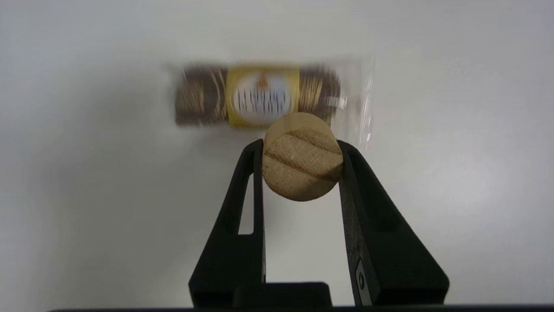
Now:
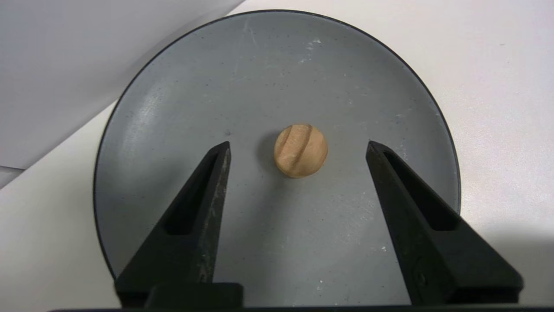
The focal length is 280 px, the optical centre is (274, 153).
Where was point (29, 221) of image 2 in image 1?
out of view
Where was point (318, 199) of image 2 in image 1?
out of view
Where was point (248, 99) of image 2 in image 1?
out of view
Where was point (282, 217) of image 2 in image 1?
out of view
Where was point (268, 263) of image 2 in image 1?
out of view
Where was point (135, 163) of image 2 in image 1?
out of view
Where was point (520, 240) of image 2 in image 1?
out of view
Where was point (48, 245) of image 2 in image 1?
out of view
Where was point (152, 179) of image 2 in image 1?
out of view
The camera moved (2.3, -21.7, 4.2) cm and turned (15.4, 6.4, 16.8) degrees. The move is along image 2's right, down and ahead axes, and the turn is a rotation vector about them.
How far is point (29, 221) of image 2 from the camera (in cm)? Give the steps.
Match in image 1: out of view, so can't triangulate
Estimated depth ≈ 19.5 cm
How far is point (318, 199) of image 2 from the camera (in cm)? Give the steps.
Match in image 1: out of view, so can't triangulate
Estimated depth ≈ 19.3 cm
